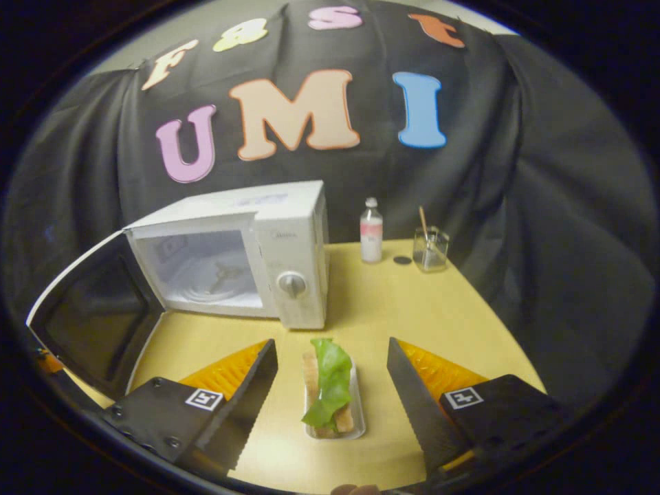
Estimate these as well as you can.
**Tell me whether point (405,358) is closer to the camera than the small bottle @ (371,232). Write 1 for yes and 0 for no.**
1

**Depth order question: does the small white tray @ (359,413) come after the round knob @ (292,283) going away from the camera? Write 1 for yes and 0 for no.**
0

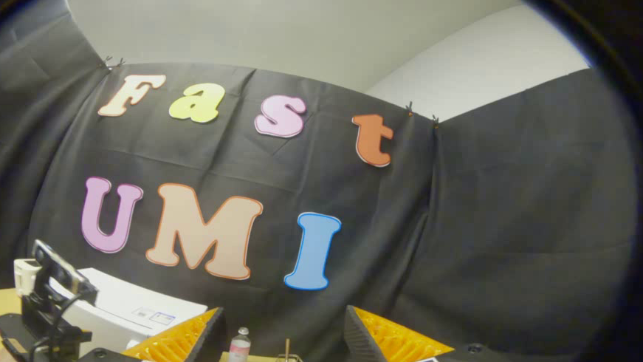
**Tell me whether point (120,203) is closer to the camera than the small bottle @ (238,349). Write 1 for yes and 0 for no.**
0

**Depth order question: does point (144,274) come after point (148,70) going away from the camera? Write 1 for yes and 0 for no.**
0

